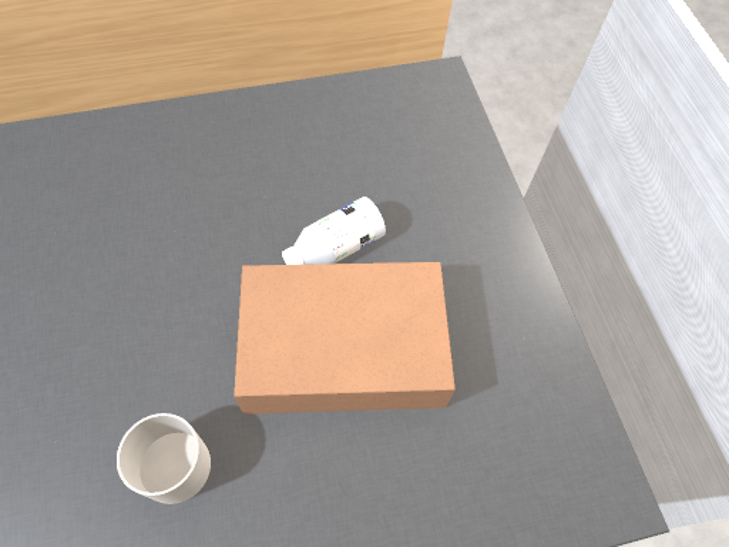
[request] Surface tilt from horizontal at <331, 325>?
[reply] About 0 degrees.
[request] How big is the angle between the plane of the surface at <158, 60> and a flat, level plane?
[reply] About 90 degrees.
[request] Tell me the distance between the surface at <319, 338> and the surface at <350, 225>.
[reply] About 14.9 cm.
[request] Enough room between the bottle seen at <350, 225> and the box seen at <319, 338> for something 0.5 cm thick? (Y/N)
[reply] Y.
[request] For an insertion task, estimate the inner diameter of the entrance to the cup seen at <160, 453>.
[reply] About 6.9 cm.
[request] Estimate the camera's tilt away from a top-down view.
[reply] About 28 degrees.
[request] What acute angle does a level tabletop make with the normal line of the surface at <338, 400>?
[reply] About 0 degrees.
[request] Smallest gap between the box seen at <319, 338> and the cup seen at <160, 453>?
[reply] About 4.7 cm.
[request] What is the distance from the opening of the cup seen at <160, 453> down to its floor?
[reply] About 6.0 cm.
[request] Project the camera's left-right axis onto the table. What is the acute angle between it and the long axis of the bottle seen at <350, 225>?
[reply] About 34 degrees.
